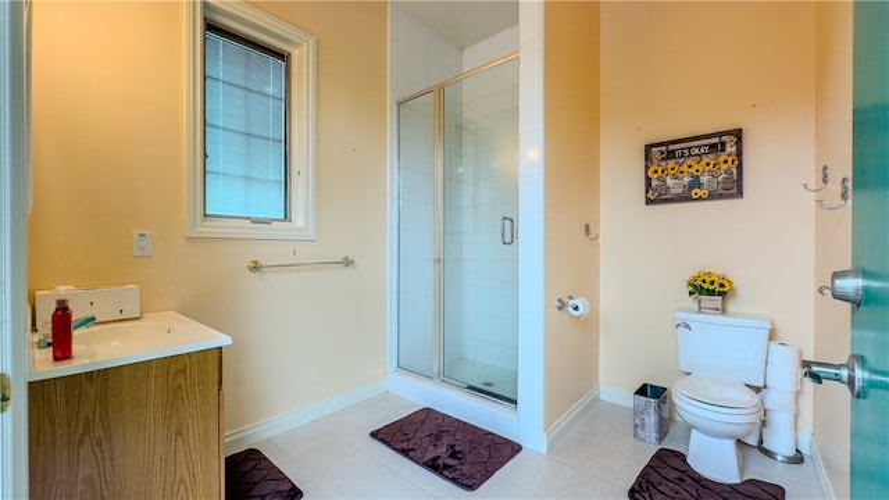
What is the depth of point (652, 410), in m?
2.055
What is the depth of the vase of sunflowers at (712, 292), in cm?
210.2
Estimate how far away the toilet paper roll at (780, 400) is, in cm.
188.4
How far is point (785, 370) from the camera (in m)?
1.876
